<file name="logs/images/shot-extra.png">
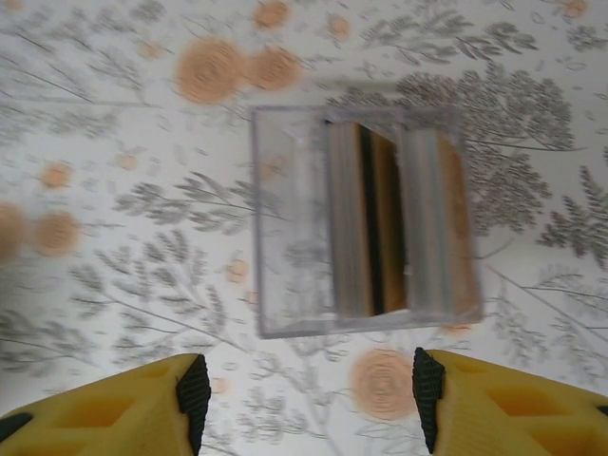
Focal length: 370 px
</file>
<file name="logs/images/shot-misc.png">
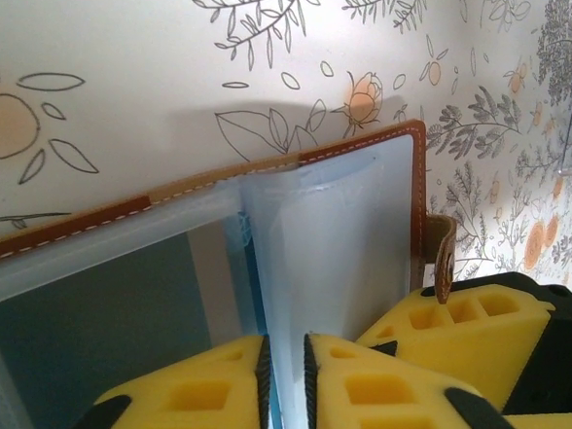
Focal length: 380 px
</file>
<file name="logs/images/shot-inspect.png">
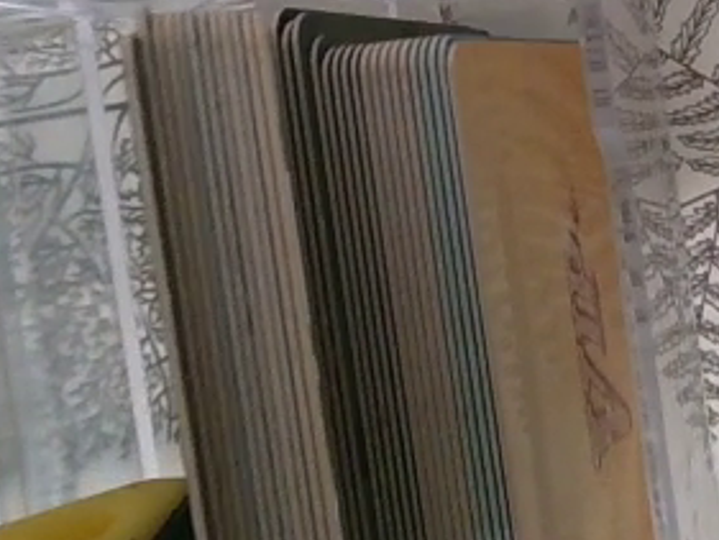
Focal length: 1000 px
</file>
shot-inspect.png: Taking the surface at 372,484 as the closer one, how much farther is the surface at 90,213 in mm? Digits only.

66

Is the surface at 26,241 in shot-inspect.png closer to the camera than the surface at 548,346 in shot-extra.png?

Yes

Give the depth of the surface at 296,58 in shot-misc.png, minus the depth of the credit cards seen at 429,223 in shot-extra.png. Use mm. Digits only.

-54

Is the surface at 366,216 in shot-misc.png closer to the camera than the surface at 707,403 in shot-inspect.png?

Yes

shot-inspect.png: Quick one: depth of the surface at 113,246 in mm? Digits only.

152

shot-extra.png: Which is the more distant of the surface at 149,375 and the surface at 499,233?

surface at 499,233

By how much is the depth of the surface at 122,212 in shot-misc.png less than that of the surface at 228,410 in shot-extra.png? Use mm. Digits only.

127

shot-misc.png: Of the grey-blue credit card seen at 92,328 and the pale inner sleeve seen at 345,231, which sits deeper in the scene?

pale inner sleeve

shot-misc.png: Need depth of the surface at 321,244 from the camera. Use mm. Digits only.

117

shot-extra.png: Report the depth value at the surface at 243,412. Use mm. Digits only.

211

